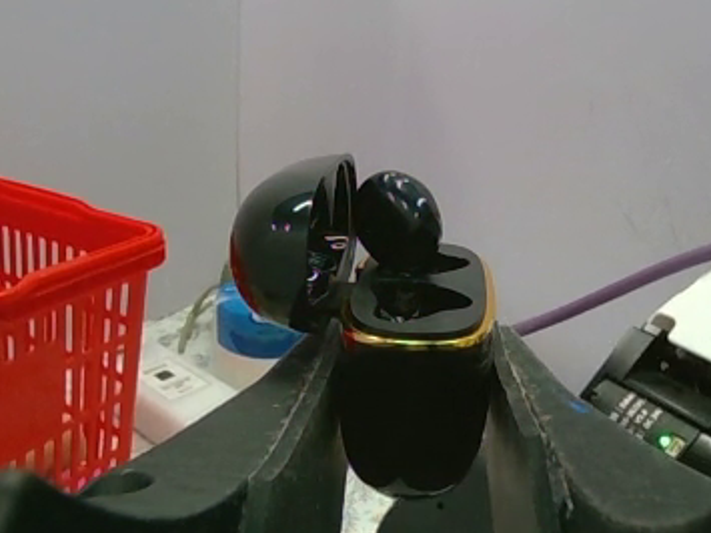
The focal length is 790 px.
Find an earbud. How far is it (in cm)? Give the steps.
Pixel: (397, 217)
Opposite edges: (397, 173), (397, 271)
Apparent size = 271 - 173 = 98 px
Real size ≈ 1.7 cm
Depth = focal length × real size / apparent size = 790 × 1.7 / 98 = 13.7 cm
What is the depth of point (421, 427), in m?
0.12
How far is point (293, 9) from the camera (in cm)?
97.4
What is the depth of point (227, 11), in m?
1.01
